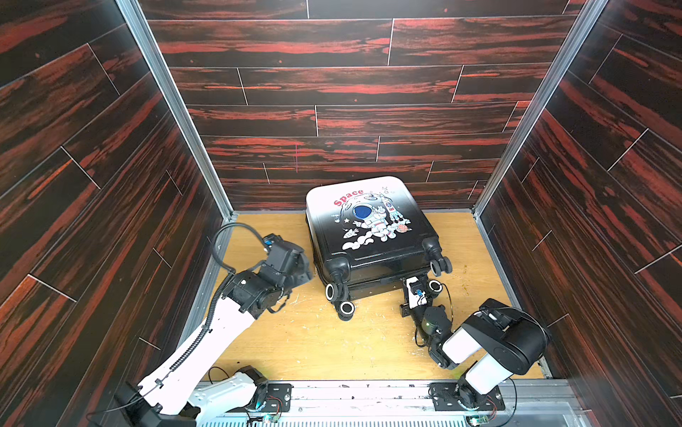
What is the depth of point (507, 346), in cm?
45.8
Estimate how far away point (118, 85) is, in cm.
65.2
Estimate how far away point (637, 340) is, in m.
0.591
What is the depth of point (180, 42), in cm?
74.1
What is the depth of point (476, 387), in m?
0.627
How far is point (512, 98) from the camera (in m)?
0.863
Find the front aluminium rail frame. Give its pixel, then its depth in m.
(314, 404), 0.747 m
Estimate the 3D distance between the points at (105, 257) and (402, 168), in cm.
98.3
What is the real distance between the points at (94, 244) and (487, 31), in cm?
112.8
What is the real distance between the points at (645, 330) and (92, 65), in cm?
136.2
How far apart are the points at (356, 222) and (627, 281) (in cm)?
68.6
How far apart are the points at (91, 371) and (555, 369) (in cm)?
126.5
